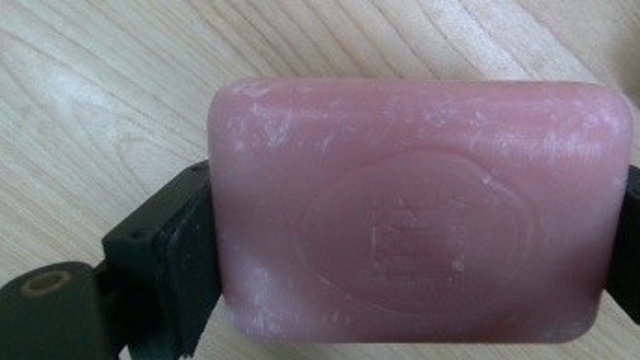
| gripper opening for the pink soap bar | 5 centimeters. |
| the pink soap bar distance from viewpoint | 7 centimeters. |
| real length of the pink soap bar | 7 centimeters. |
